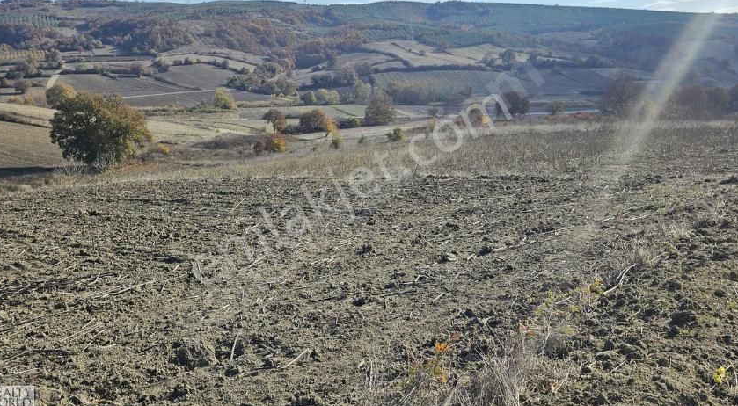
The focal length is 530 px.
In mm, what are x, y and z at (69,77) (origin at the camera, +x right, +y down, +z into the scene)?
(-43123, -18064, 75278)

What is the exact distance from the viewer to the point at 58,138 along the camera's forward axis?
30283mm

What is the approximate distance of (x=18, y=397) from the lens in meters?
4.61

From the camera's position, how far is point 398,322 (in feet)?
18.2

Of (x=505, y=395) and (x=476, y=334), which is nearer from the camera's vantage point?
(x=505, y=395)

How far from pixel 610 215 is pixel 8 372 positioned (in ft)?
28.2

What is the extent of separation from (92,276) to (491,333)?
547 centimetres

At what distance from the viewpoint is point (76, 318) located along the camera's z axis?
6.02m

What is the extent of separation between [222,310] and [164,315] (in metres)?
0.65

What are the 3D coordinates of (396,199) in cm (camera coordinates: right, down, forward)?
(61, -9, 1201)

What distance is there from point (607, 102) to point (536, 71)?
3737 centimetres

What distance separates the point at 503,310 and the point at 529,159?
13.1m

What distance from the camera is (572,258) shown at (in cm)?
686

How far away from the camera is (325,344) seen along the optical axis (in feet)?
17.0

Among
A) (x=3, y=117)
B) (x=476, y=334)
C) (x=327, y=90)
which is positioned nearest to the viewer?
(x=476, y=334)

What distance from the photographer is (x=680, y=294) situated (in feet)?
16.3

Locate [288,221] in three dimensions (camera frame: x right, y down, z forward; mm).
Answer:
(-1587, 353, 10305)

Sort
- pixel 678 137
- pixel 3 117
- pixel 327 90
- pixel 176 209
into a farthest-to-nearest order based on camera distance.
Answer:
1. pixel 327 90
2. pixel 3 117
3. pixel 678 137
4. pixel 176 209

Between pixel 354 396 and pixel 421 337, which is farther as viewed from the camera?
pixel 421 337

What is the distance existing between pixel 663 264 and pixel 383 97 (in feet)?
189

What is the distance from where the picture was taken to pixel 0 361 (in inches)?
205

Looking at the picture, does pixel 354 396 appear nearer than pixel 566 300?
Yes

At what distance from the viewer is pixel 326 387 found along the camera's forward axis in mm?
4438
